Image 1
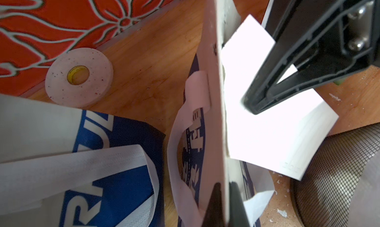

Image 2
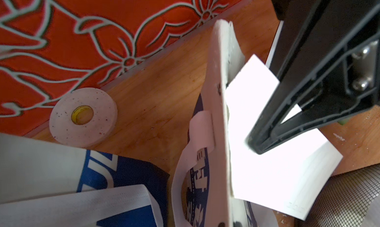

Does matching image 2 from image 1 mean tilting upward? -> yes
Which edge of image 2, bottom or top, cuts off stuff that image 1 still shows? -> bottom
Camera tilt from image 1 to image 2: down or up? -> up
